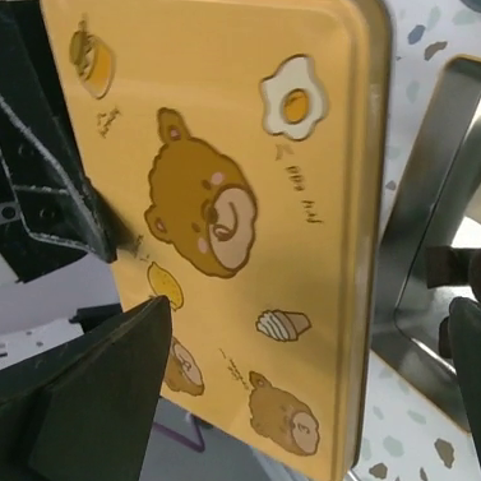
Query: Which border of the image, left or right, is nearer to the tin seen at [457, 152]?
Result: right
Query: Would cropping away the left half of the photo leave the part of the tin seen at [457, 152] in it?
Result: yes
